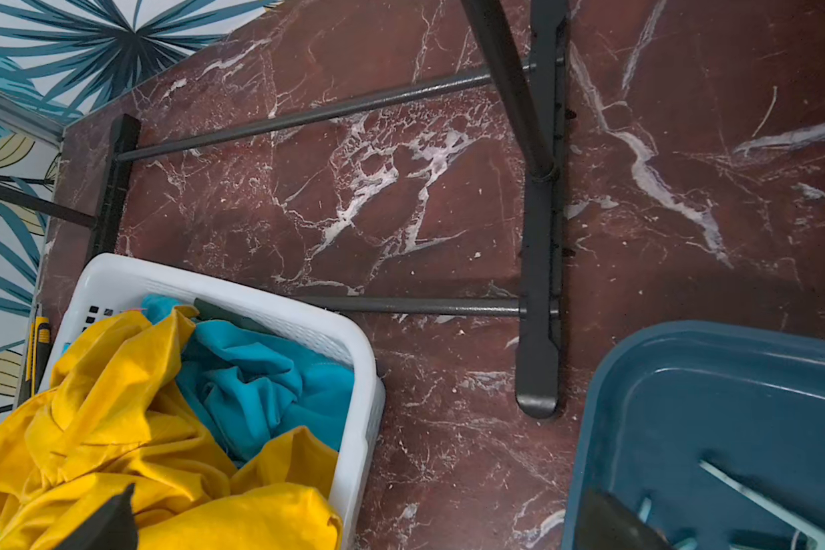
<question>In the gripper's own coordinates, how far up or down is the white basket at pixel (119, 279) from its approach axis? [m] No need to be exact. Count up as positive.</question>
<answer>-0.13</answer>
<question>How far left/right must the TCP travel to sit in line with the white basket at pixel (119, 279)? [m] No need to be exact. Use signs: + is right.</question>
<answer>-0.24</answer>
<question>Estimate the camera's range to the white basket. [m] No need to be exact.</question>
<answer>0.45</answer>
